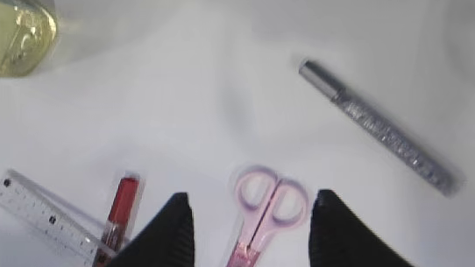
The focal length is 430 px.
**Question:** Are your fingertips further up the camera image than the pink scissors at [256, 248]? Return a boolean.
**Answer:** True

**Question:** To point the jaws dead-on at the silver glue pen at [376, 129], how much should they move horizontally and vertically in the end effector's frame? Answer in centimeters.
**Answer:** 8.8 cm to the right; 5.7 cm down

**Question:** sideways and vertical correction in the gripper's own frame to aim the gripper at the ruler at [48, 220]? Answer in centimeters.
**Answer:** 15.0 cm to the left; 13.8 cm down

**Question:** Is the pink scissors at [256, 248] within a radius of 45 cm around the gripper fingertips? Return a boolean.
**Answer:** True

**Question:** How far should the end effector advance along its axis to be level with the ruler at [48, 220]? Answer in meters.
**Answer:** Roughly 0.172 m

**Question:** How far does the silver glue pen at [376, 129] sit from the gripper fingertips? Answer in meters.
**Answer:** Roughly 0.189 m

